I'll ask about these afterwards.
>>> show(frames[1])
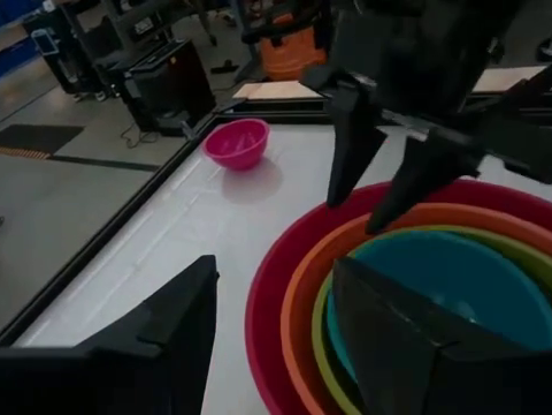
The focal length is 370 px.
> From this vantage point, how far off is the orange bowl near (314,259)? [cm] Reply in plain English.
The orange bowl near (314,259) sits about 32.7 centimeters away.
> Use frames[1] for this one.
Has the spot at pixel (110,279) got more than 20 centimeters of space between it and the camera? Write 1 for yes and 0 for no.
1
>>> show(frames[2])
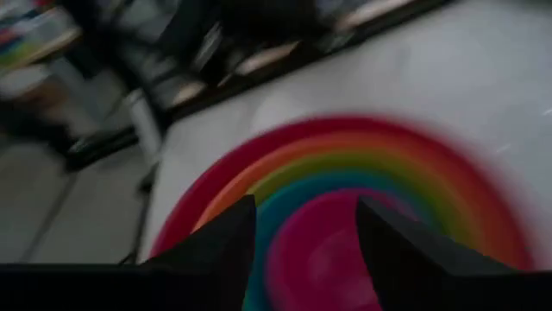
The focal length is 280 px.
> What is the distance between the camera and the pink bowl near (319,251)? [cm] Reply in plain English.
Maybe 23.1 centimeters.
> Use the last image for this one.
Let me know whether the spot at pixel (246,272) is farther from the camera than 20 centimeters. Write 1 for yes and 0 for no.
0
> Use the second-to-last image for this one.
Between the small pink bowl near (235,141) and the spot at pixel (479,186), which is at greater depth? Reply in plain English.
The small pink bowl near (235,141) lies farther out.
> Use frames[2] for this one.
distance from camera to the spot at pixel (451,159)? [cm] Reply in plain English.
About 19.2 centimeters from the camera.
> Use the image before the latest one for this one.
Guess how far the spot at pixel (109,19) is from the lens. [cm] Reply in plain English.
307.6 centimeters or so.
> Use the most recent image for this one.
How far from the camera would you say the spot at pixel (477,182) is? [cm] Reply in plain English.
17.5 centimeters.
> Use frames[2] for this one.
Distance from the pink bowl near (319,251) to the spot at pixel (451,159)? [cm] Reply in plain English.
The distance is about 12.1 centimeters.
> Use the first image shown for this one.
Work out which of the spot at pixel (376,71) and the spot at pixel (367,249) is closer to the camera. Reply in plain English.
That's the spot at pixel (376,71).
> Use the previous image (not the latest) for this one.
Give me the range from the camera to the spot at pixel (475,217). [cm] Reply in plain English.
30.8 centimeters, roughly.
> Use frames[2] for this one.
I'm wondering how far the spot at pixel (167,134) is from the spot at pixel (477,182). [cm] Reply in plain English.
Around 57.0 centimeters, point to point.
